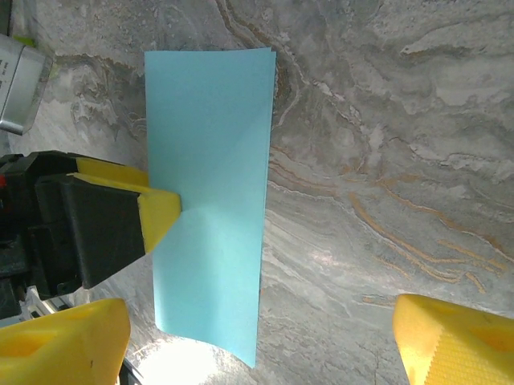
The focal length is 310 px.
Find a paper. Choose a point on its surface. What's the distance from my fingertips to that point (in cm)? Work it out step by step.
Where the fingertips would meet: pixel (261, 311), depth ≈ 9.3 cm
Paper: pixel (210, 99), depth ≈ 18.4 cm
Forward = object depth - fingertip depth = 18.4 - 9.3 = 9.1 cm
Right of the fingertips ≈ -2.9 cm
Down from the fingertips ≈ -9.0 cm
Straight-line distance = sqrt(forward^2 + right^2 + down^2) = sqrt(9.1^2 + (-2.9)^2 + (-9.0)^2) = 13.1 cm
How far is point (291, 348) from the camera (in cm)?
18.3
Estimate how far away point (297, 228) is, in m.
0.164
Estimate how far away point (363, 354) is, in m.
0.152
